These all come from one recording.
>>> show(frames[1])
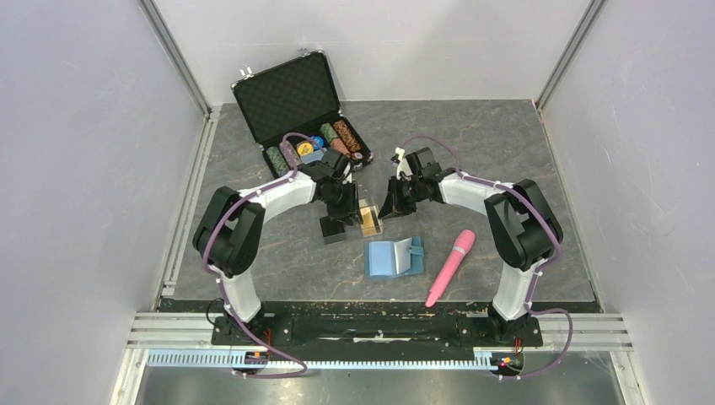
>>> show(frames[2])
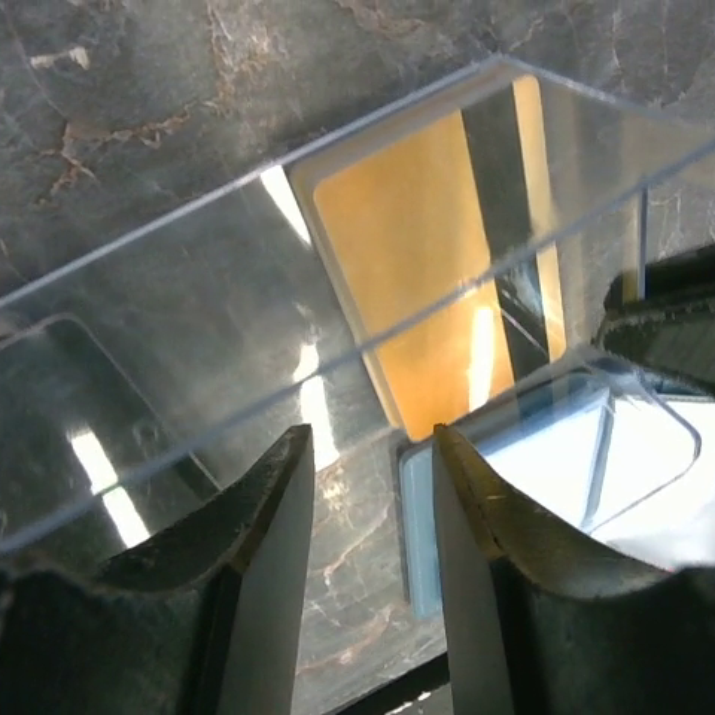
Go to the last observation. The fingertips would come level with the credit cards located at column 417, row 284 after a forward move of 4.2 cm.
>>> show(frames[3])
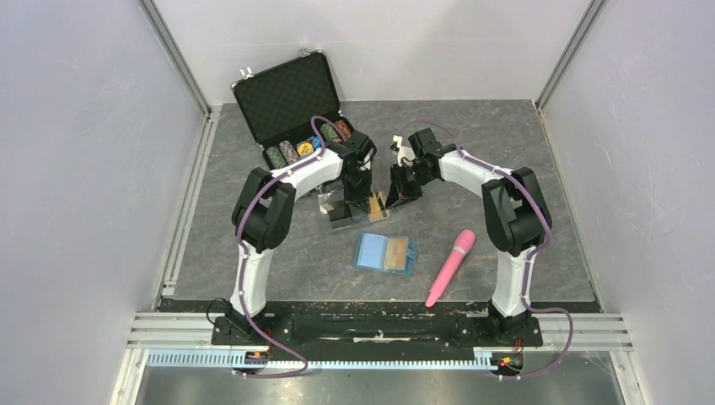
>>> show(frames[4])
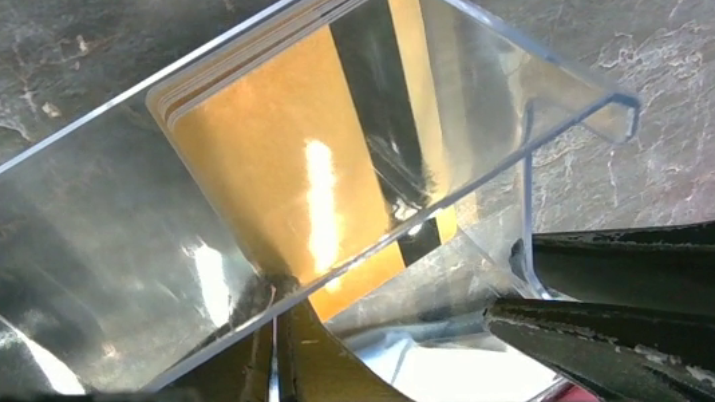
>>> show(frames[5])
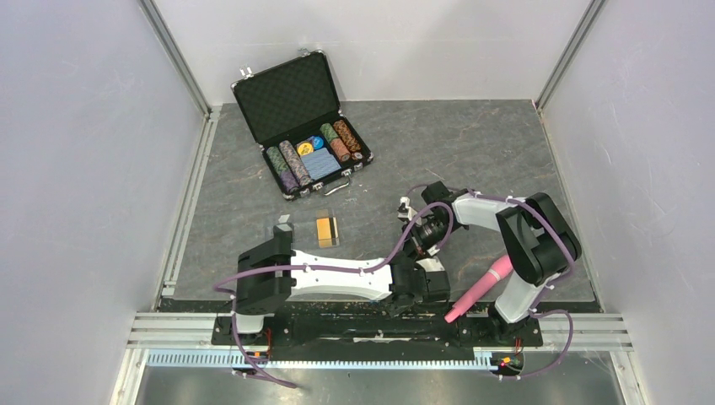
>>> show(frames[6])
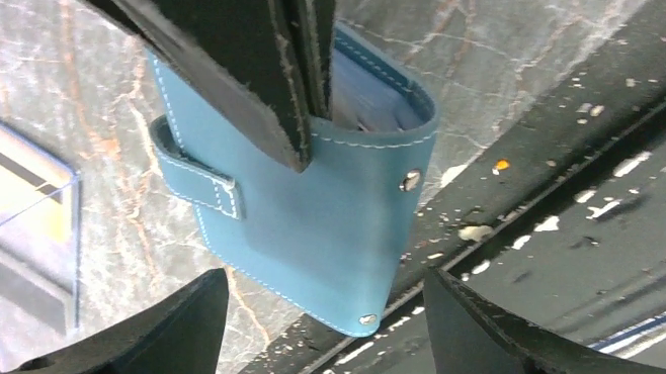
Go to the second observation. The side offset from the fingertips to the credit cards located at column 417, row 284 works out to 1.2 cm to the right.
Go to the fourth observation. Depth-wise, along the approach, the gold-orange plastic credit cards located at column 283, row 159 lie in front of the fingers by 0.9 cm.
